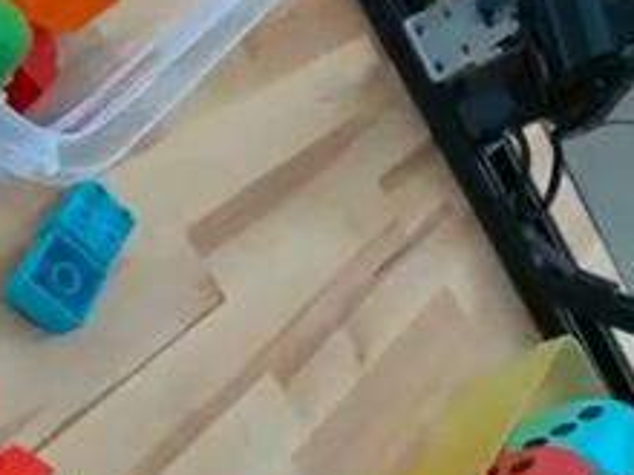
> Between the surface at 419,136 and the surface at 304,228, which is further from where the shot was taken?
The surface at 419,136 is farther.
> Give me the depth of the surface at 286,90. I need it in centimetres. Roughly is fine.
Roughly 60cm.
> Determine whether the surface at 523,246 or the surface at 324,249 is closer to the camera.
The surface at 324,249 is the nearer one.
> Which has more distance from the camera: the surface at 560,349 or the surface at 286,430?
It would be the surface at 560,349.
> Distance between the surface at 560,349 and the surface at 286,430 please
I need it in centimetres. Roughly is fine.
approx 22cm
